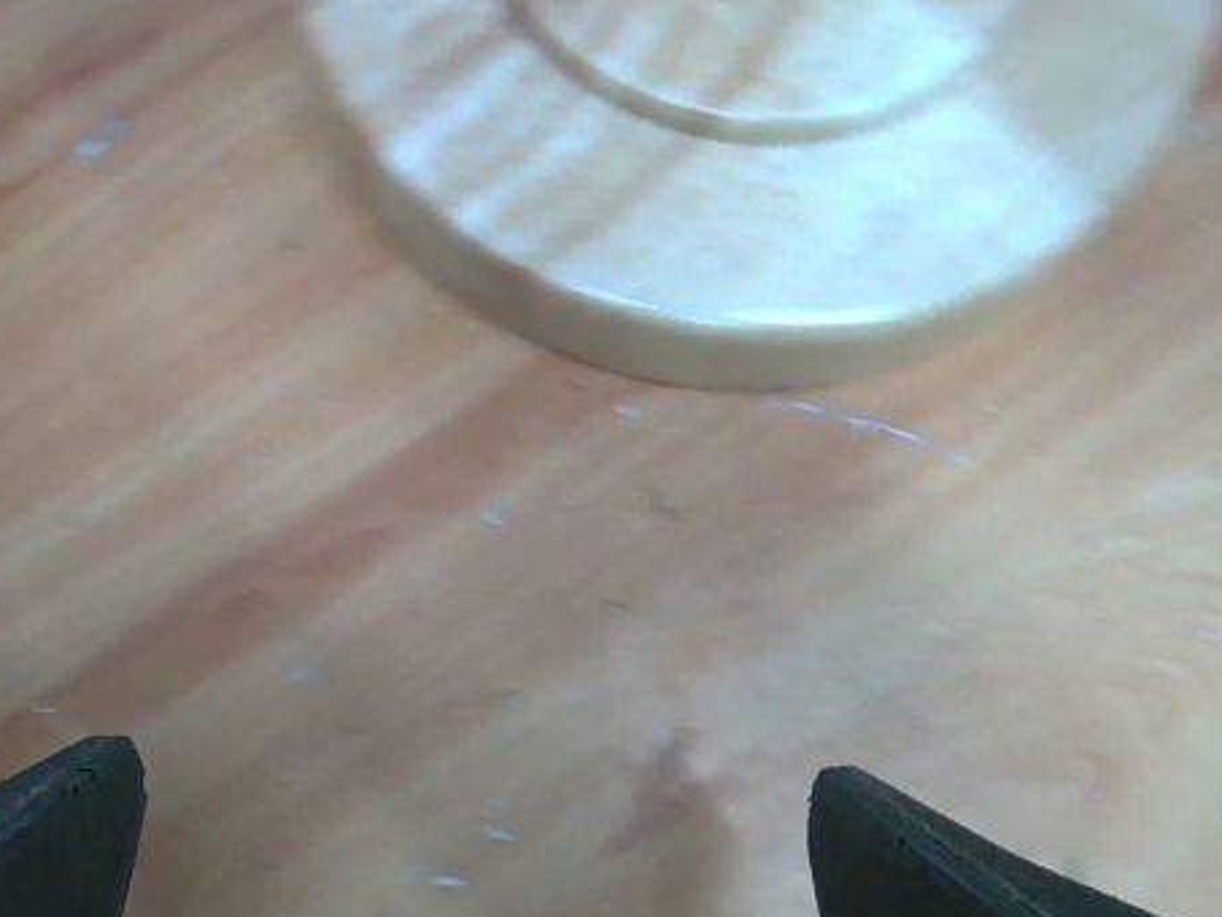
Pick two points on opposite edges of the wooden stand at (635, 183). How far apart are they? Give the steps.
Actual span ≈ 12.0 cm
Opposite edges: (368, 183), (1128, 183)
Apparent span = 1128 − 368 = 760 px
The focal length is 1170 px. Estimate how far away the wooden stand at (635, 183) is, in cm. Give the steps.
Distance from the camera = focal length × actual span / apparent span = 1170 × 12.0 / 760 = 18.5 cm
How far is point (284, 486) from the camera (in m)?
0.19
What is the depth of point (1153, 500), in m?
0.19
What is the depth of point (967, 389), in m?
0.20
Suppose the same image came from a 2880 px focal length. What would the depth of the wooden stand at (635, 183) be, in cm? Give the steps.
Distance from the camera = focal length × actual span / apparent span = 2880 × 12.0 / 760 = 45.5 cm
